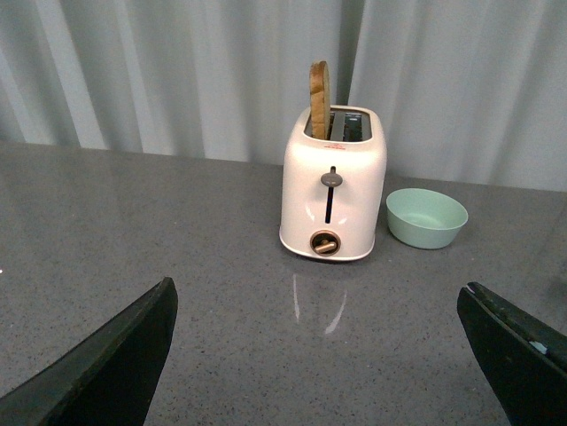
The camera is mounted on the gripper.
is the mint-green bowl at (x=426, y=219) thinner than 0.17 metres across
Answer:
Yes
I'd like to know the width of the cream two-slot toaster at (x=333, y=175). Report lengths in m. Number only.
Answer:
0.119
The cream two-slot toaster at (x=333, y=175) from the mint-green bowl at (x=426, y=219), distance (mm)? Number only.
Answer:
268
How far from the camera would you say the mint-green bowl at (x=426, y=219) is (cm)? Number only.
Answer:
58.2
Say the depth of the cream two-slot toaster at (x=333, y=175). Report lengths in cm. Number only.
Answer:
39.1
